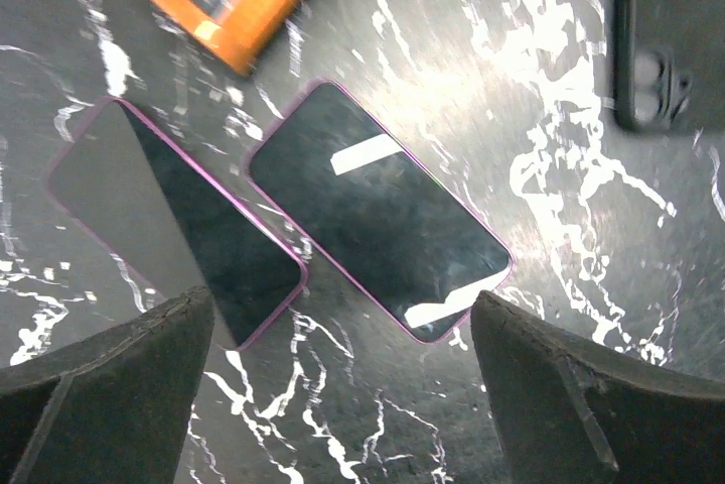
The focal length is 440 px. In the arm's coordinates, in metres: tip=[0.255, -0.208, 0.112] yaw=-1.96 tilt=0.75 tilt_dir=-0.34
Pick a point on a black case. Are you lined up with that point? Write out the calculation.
Black case: at (709, 39)
Where the gripper would land if lowered vertically: (351, 255)
Error right in the picture ≈ 0.182 m
Error up in the picture ≈ 0.112 m
Picture right, in the arm's axes = (cos(yaw), sin(yaw)) = (cos(-1.96), sin(-1.96)) = (-0.379, -0.925)
Picture up, in the arm's axes = (-sin(yaw), cos(yaw)) = (0.925, -0.379)
Move = error right × picture right + error up × picture up = 0.182 × (-0.379, -0.925) + 0.112 × (0.925, -0.379) = (0.035, -0.211) m
Goal = tip + move = (0.255, -0.208) + (0.035, -0.211) = (0.290, -0.419) m
Length of the move = √(0.035² + (-0.211)²) = 0.214 m
Lined up (within 0.02 m)? 0.214 ≥ 0.02, so no
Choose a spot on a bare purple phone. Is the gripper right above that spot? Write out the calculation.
Bare purple phone: at (372, 126)
Where the gripper would land if lowered vertically: (351, 255)
Error right in the picture ≈ 0.011 m
Error up in the picture ≈ 0.070 m
Picture right, in the arm's axes = (cos(yaw), sin(yaw)) = (cos(-1.96), sin(-1.96)) = (-0.379, -0.925)
Picture up, in the arm's axes = (-sin(yaw), cos(yaw)) = (0.925, -0.379)
Move = error right × picture right + error up × picture up = 0.011 × (-0.379, -0.925) + 0.070 × (0.925, -0.379) = (0.061, -0.037) m
Goal = tip + move = (0.255, -0.208) + (0.061, -0.037) = (0.316, -0.245) m
Length of the move = √(0.061² + (-0.037)²) = 0.071 m
Lined up (within 0.02 m)? 0.071 ≥ 0.02, so no
